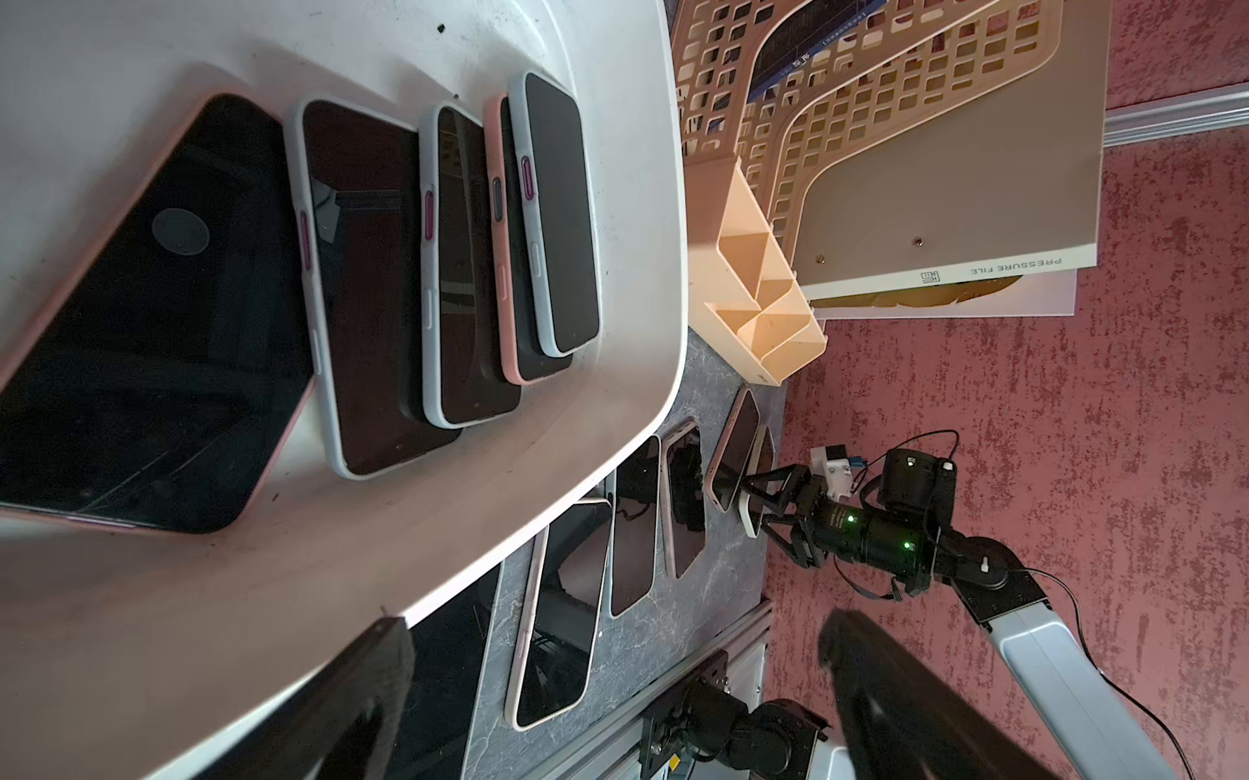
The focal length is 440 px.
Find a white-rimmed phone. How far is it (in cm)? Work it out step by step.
Location: (462, 388)
Opposite edges: (463, 426), (477, 121)
Size in pixels = √((477 - 463)² + (426 - 121)²) = 305 px
True size ≈ 15.2 cm
Distance = focal length · true size / size in pixels = 440 · 15.2 / 305 = 21.9 cm
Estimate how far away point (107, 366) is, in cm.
14.1
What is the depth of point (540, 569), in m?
0.309
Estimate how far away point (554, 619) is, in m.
0.323
